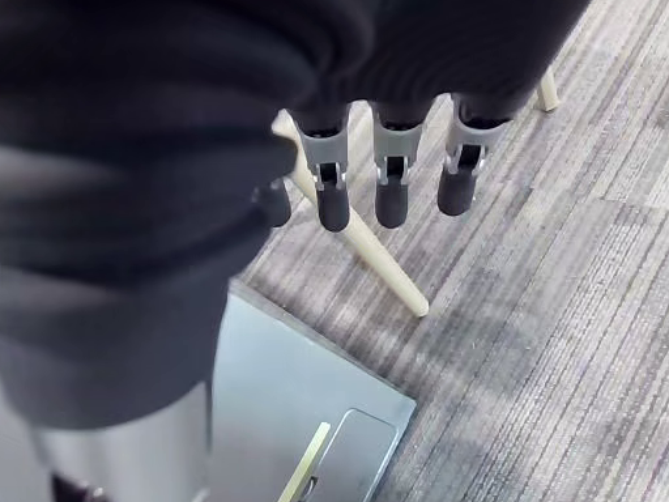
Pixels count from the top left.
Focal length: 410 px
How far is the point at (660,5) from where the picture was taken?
The depth is 22.1 inches.

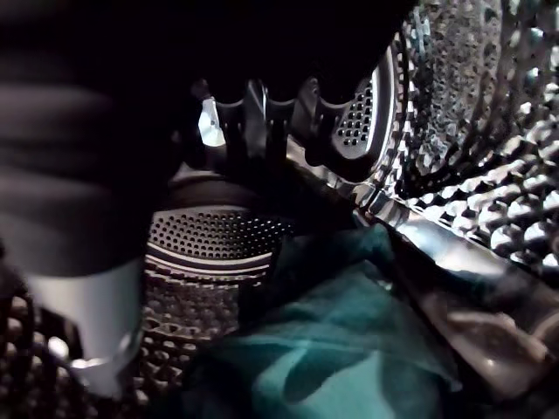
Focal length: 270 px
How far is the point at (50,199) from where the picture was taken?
The depth is 2.4 inches.

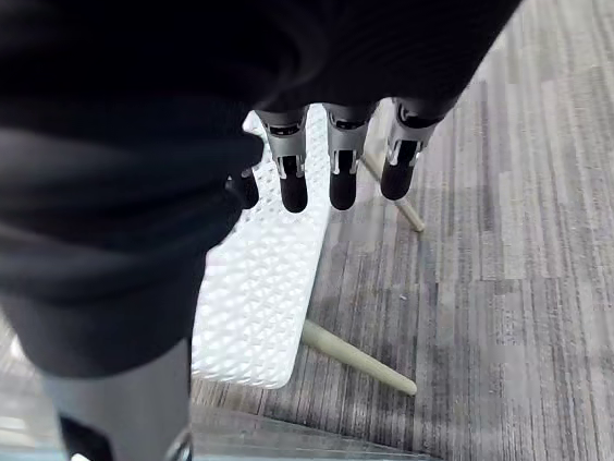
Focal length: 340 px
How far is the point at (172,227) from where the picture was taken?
The depth is 2.4 inches.

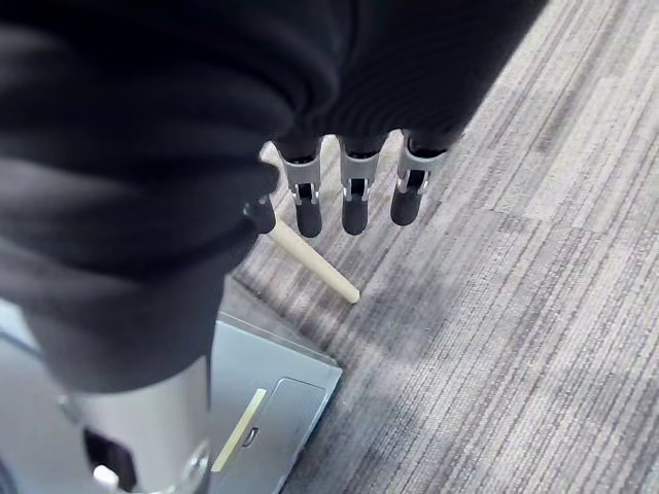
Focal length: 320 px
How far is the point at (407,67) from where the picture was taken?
The depth is 2.6 inches.

